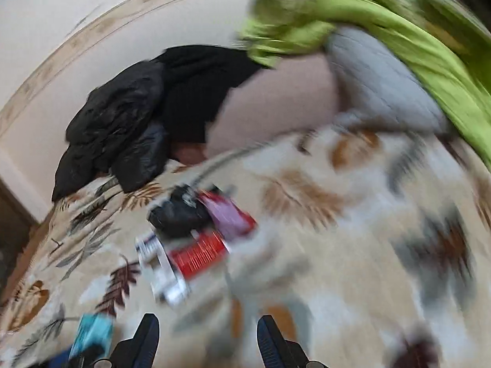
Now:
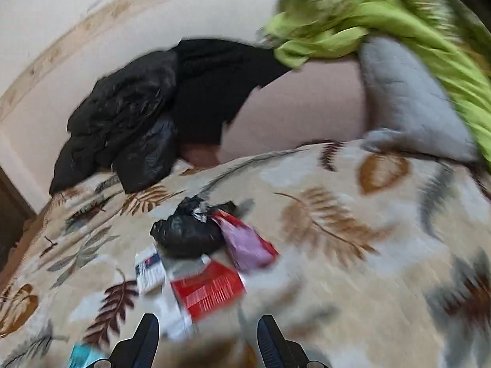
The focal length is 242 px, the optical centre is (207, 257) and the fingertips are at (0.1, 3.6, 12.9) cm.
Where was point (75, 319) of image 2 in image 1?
[84, 301]
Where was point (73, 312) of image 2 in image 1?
[82, 295]
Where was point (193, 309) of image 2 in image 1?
[186, 273]
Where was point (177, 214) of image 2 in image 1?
[170, 200]
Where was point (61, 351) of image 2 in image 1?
[72, 331]
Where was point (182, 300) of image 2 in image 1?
[177, 268]
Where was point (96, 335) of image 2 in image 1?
[104, 311]
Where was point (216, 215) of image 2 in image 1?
[201, 196]
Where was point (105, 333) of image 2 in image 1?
[112, 308]
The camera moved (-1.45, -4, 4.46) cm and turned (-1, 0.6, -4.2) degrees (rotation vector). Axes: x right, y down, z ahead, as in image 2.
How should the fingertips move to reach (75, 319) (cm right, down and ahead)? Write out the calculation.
Match in image 1: (84, 301)
Lens distortion: too large to triangulate
Depth: about 29.9 cm
Right of the camera: about -18.8 cm
Down from the camera: about 8.9 cm
From the fingertips = (right, down, depth) - fingertips = (-18.8, 8.9, 29.9) - (0.1, 3.6, 12.9) = (-18.9, 5.3, 17.0) cm
Between the fingers? no
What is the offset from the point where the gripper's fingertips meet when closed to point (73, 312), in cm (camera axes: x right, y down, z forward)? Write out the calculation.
Match in image 1: (82, 295)
Lens distortion: too large to triangulate
Depth: about 30.5 cm
Right of the camera: about -19.4 cm
Down from the camera: about 8.1 cm
From the fingertips = (right, down, depth) - fingertips = (-19.4, 8.1, 30.5) - (0.1, 3.6, 12.9) = (-19.5, 4.5, 17.6) cm
Between the fingers? no
